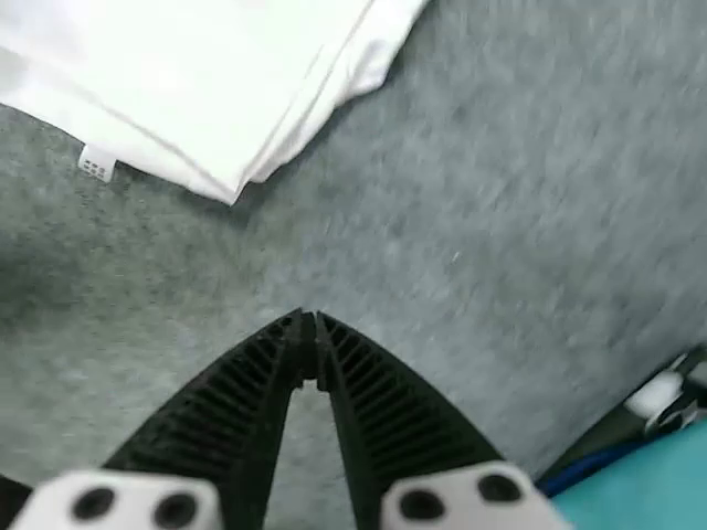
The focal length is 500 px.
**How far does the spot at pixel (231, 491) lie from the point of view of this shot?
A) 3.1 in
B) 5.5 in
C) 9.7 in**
A

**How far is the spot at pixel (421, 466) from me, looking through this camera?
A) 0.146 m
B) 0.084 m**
B

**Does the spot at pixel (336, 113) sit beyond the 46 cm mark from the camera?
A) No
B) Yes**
A

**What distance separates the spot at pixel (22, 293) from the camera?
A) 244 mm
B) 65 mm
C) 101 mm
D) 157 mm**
A

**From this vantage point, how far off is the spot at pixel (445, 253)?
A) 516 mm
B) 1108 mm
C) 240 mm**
C

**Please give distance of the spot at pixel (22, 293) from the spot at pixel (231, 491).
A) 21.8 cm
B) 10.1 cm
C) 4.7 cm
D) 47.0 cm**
A

